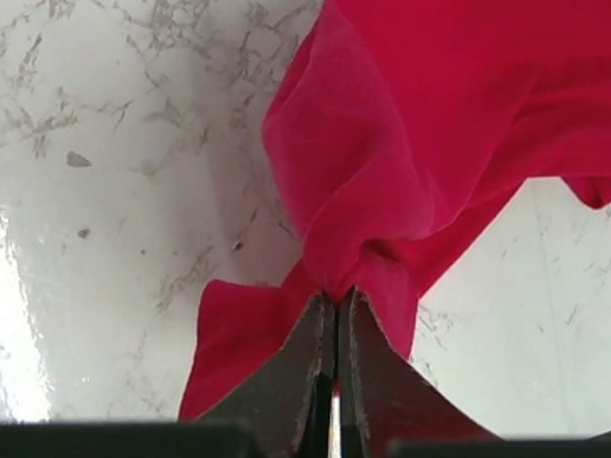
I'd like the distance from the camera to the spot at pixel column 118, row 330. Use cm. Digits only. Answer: 31.5
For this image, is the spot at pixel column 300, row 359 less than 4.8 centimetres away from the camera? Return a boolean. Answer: false
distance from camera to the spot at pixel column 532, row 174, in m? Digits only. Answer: 0.353
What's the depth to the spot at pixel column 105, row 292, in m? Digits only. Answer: 0.312
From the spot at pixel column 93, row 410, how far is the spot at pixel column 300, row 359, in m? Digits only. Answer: 0.240
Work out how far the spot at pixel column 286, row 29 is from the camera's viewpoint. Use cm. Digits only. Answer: 33.0
